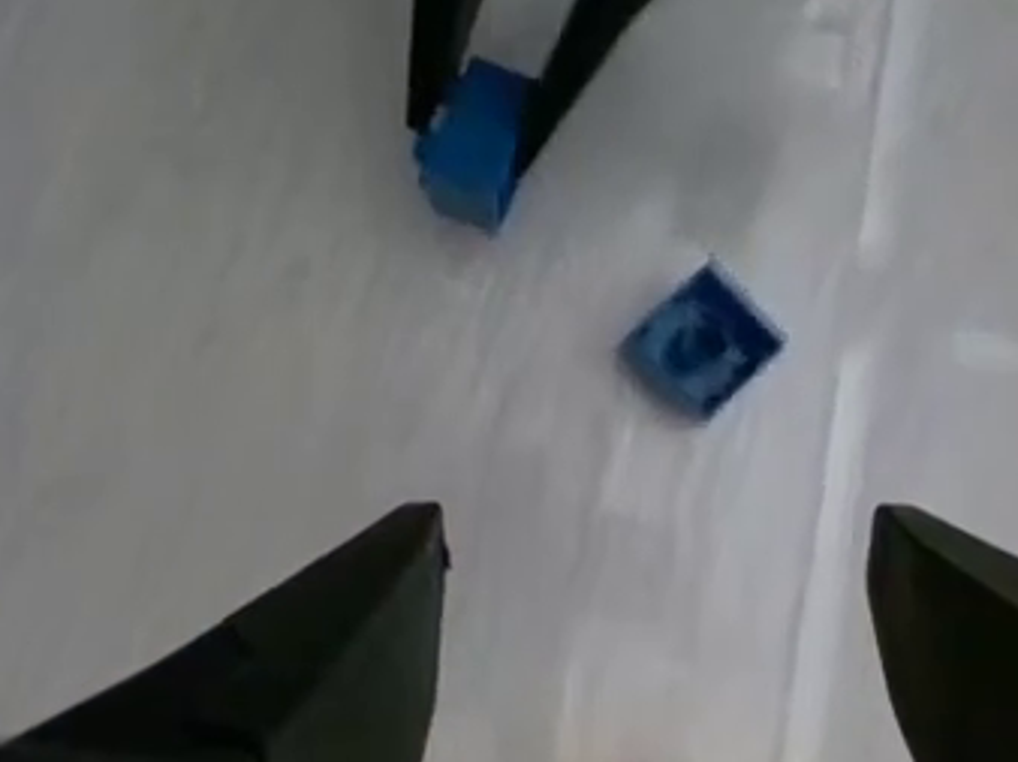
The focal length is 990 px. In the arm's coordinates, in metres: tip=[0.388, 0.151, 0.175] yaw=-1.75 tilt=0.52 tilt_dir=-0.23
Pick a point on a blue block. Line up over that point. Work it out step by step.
Blue block: at (706, 341)
Spot straight below the gripper: (579, 551)
Gap right in the image ≈ 0.034 m
Gap up in the image ≈ 0.057 m
Image right, in the arm's axes = (cos(yaw), sin(yaw)) = (cos(-1.75), sin(-1.75)) = (-0.178, -0.984)
Image up, in the arm's axes = (-sin(yaw), cos(yaw)) = (0.984, -0.178)
Move = gap right * image right + gap up * image up = 0.034 * (-0.178, -0.984) + 0.057 * (0.984, -0.178) = (0.050, -0.044) m
Target = tip + move = (0.388, 0.151) + (0.050, -0.044) = (0.438, 0.107) m
Distance to move = sqrt(0.050^2 + (-0.044)^2) = 0.067 m
Lined up to begin with (within 0.02 m)? 0.067 >= 0.02, so no
